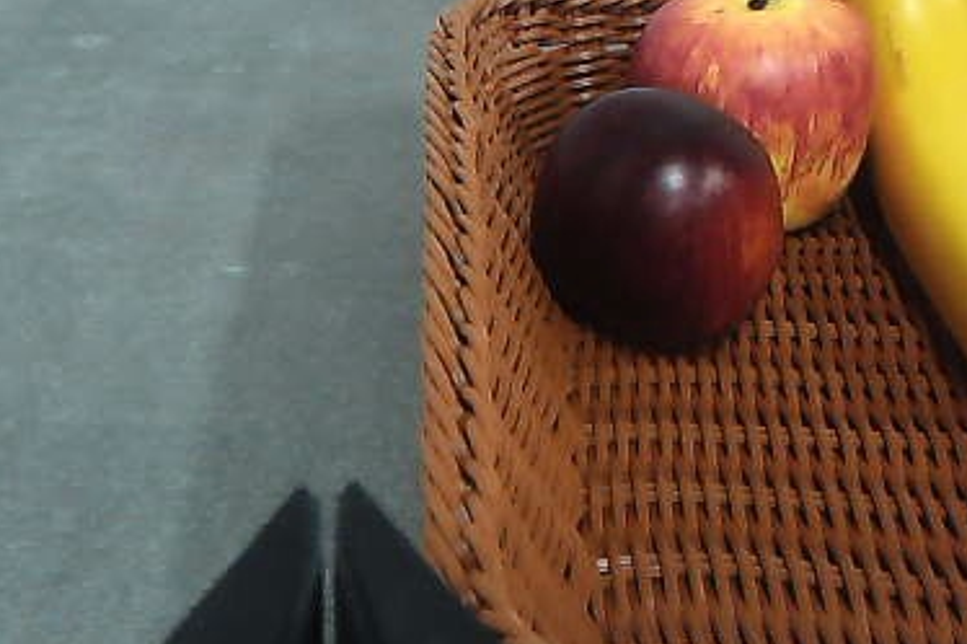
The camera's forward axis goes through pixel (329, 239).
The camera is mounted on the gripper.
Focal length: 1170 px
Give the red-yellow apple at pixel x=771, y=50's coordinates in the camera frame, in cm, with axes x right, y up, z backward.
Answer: 12.0, 5.1, -32.0
